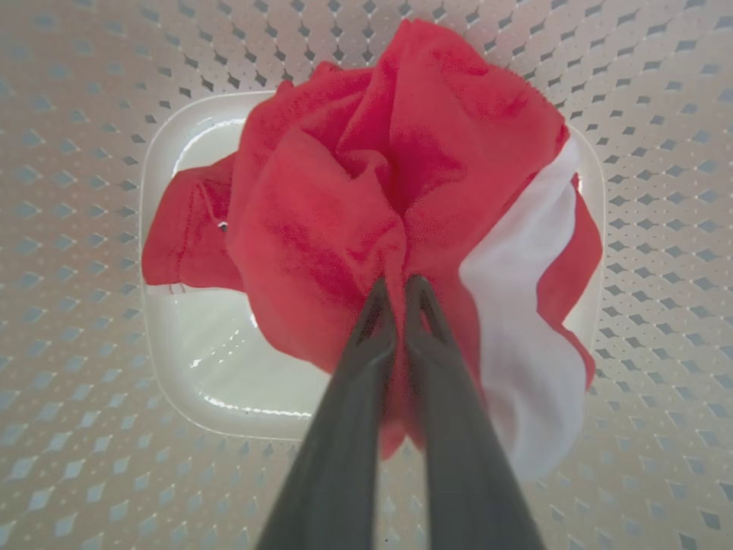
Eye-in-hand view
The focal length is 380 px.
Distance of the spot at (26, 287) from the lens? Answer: 13.9 centimetres.
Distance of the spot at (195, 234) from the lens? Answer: 18.6 centimetres.
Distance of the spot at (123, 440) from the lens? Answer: 17.3 centimetres.
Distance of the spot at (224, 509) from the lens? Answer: 17.7 centimetres.
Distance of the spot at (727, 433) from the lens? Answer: 13.7 centimetres.
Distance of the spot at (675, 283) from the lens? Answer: 16.6 centimetres.
